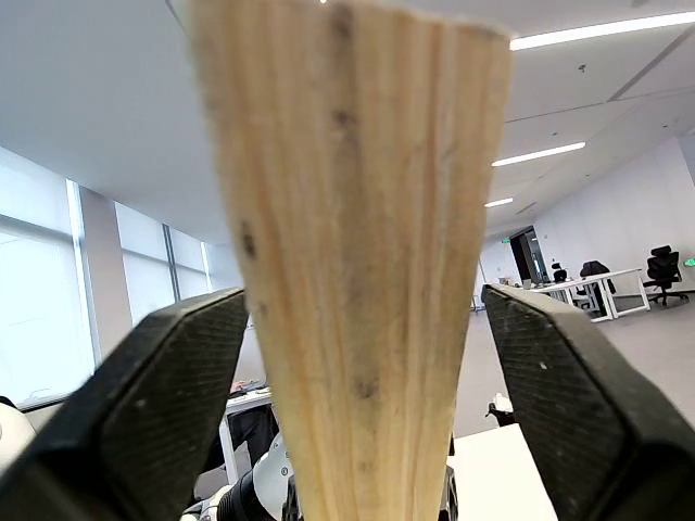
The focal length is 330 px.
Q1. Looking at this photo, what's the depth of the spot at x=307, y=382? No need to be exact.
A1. 73mm

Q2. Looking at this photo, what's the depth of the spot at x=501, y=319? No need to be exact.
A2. 91mm

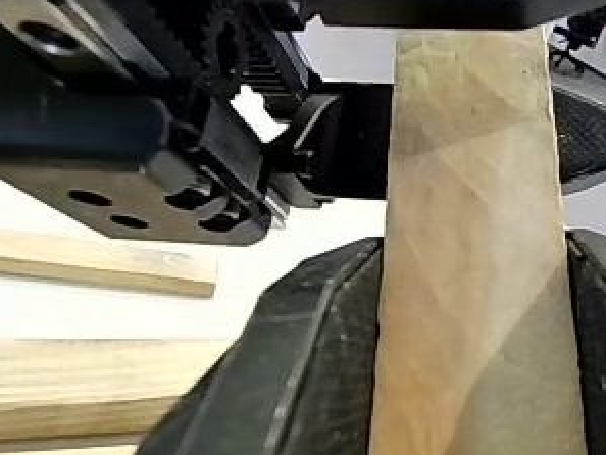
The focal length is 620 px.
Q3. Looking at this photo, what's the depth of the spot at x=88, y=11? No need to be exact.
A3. 102mm

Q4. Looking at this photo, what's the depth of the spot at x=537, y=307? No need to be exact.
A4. 84mm

